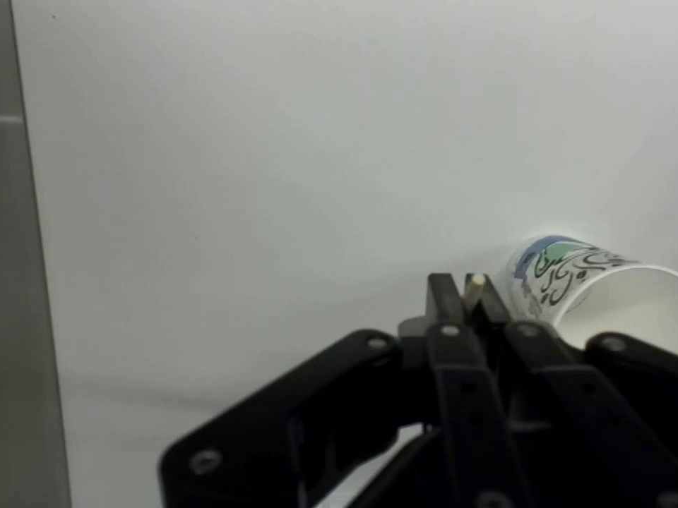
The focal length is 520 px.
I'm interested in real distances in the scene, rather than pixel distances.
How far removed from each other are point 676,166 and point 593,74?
8.6 cm

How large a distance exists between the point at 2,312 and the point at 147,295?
8.5cm

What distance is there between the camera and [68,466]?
413 millimetres

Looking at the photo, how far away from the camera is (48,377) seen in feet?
1.280

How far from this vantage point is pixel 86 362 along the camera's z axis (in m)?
0.387

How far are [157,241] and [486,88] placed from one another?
9.50 inches

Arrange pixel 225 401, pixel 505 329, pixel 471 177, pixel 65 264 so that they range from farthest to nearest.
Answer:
1. pixel 225 401
2. pixel 65 264
3. pixel 471 177
4. pixel 505 329

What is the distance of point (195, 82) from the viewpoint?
0.330 meters

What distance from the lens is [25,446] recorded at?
37.3 centimetres

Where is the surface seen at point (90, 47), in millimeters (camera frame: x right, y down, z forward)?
(-151, -127, 325)

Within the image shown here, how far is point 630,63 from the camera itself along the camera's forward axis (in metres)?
0.320

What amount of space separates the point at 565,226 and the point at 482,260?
0.061 m

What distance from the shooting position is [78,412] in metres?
0.399

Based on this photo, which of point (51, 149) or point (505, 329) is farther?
point (51, 149)

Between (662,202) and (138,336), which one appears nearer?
(662,202)

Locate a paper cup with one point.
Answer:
(612, 300)

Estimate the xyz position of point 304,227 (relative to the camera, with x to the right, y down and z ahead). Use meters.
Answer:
(-0.023, -0.018, 0.355)

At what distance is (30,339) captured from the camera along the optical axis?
0.367 metres
